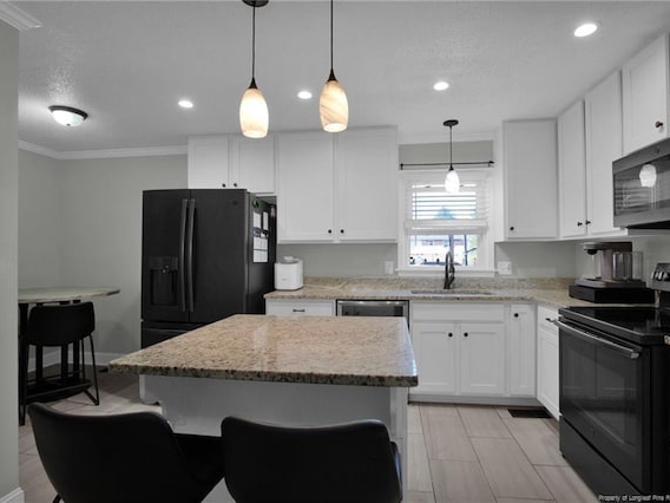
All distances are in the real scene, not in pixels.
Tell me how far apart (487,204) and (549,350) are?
1514 mm

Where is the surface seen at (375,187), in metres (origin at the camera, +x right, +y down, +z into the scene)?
(0.37, -0.59, 3.29)

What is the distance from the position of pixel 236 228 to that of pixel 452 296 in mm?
1782

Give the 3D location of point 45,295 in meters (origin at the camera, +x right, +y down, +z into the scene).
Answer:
(-2.33, 0.36, 3.01)

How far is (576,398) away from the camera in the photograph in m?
1.92

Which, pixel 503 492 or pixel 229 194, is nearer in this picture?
pixel 503 492

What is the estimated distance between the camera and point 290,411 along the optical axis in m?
1.17

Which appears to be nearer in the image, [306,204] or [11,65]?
[11,65]

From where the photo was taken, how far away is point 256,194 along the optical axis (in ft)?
11.4

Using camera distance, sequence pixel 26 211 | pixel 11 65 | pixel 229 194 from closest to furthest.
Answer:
pixel 11 65
pixel 229 194
pixel 26 211

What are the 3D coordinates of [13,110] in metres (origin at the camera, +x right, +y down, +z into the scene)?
(-1.55, -0.68, 1.81)

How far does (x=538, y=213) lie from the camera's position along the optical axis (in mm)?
3029

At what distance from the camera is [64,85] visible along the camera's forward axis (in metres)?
2.58

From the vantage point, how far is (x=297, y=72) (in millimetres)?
2344

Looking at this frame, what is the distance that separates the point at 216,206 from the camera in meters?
2.91

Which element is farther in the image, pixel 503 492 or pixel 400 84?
pixel 400 84

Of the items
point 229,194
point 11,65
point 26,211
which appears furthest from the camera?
point 26,211

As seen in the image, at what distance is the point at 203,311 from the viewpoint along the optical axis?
2.90m

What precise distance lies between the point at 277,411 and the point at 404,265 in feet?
8.58

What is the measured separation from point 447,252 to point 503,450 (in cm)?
179

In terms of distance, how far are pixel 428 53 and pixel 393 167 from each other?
1.25 metres

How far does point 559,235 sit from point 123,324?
14.7ft

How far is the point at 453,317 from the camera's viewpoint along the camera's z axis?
2.84m
